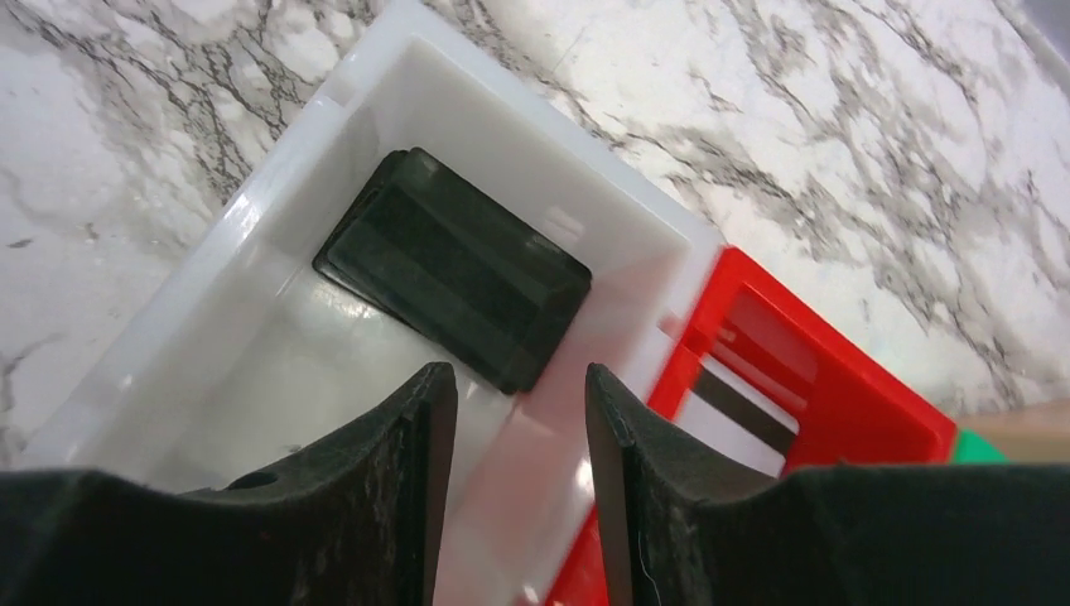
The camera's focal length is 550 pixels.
Prompt: 7.5 cm: is the black credit card wider than that? Write 1 for yes and 0 for no.
Response: 0

Prompt: What's the span of the black credit card along its longest direction?
Response: 9.4 cm

Prompt: how far apart the red bin at (883, 417) and the black credit card at (456, 268)
Response: 16.7 cm

Prompt: I'd like the distance from the camera to the red bin.
Response: 19.8 cm

